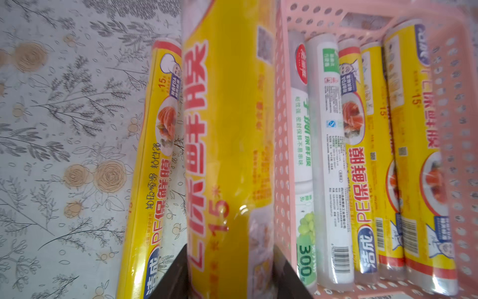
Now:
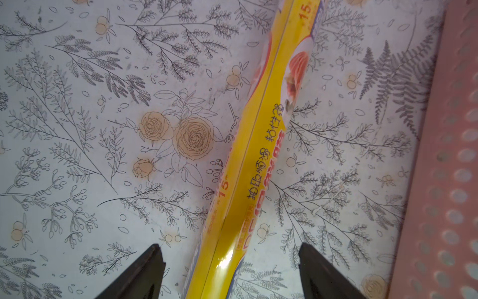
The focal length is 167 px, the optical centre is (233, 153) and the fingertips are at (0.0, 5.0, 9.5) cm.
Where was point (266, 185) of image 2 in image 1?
[160, 197]
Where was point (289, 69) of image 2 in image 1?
[158, 120]
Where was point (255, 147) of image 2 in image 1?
[145, 174]
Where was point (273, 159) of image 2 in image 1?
[162, 178]
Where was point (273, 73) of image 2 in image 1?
[149, 125]
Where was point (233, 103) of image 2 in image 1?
[136, 144]
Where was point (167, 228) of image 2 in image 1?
[101, 250]
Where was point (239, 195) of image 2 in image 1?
[140, 209]
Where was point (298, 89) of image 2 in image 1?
[172, 129]
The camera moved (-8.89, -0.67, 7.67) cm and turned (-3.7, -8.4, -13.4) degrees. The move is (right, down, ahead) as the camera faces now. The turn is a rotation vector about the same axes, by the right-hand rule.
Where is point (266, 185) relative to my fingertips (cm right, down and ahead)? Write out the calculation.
Match in image 1: (160, 197)
Lens distortion: small
Corrected for the turn = (160, 197) rotated by (3.7, 8.4, 13.4) degrees = (182, 170)
Parallax in x = 182 − 266 = -84 px
Pixels from centre = 182 − 233 = -51 px
Depth = (focal length × move right − pixels from centre × move ahead) / parallax = (167 × (-8.89) − (-51) × 7.67) / (-84) = (-1484.63 − (-391.17)) / (-84) = -1093.46 / (-84) = 13.0 cm
Right of the camera ≈ 2.5 cm
Down from the camera ≈ 2.3 cm
From the fingertips = (right, down, depth) − fingertips = (2.5, 2.3, 13.0) − (0.0, 5.0, 9.5) = (2.5, -2.7, 3.5) cm
Between the fingers? no
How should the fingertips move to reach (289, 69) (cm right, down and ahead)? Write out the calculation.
Match in image 1: (158, 120)
Lens distortion: small
Corrected for the turn = (158, 120) rotated by (3.7, 8.4, 13.4) degrees = (195, 97)
Parallax in x = 195 − 289 = -94 px
Pixels from centre = 195 − 233 = -38 px
Depth = (focal length × move right − pixels from centre × move ahead) / parallax = (167 × (-8.89) − (-38) × 7.67) / (-94) = (-1484.63 − (-291.46)) / (-94) = -1193.17 / (-94) = 12.7 cm
Right of the camera ≈ 4.2 cm
Down from the camera ≈ -6.0 cm
From the fingertips = (right, down, depth) − fingertips = (4.2, -6.0, 12.7) − (0.0, 5.0, 9.5) = (4.2, -11.0, 3.2) cm
Between the fingers? no
